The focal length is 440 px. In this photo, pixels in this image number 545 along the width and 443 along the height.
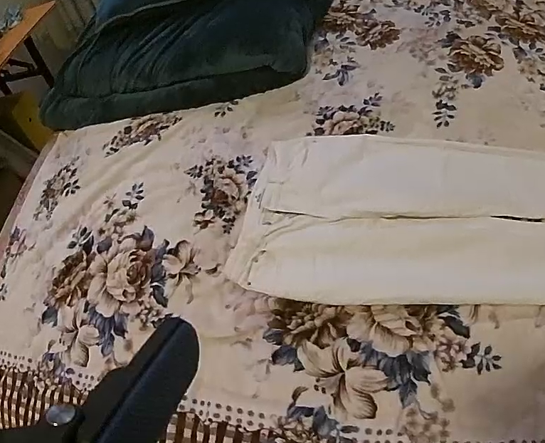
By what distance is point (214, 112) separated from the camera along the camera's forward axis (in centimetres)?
111.3

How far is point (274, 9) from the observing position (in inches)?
41.93

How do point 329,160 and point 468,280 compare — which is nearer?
point 468,280

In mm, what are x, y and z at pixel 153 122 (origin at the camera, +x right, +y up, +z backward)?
(-339, 265, -1166)

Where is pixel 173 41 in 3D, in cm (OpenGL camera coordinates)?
(-29.5, 48.3, -112.3)

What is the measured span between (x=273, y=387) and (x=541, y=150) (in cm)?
74.2

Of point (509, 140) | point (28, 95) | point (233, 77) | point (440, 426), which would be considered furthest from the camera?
point (28, 95)

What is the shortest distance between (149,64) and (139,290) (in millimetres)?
628

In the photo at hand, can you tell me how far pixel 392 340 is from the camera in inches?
27.97

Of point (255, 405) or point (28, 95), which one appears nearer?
point (255, 405)

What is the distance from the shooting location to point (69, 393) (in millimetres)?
798

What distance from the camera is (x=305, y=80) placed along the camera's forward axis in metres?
1.086

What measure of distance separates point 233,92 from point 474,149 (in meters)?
0.620

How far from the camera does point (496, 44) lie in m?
1.020

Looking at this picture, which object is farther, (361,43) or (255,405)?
(361,43)

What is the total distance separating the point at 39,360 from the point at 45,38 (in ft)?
6.436

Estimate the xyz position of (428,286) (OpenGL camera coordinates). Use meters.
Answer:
(0.273, -0.119, -0.736)

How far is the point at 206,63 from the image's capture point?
3.573 feet

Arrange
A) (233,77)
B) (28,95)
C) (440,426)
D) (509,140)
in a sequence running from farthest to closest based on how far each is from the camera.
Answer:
(28,95) > (233,77) > (509,140) > (440,426)

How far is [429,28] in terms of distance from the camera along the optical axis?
1.109 meters

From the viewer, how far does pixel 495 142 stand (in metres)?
0.854

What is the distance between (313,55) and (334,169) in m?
0.417

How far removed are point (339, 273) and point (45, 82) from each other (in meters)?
1.871
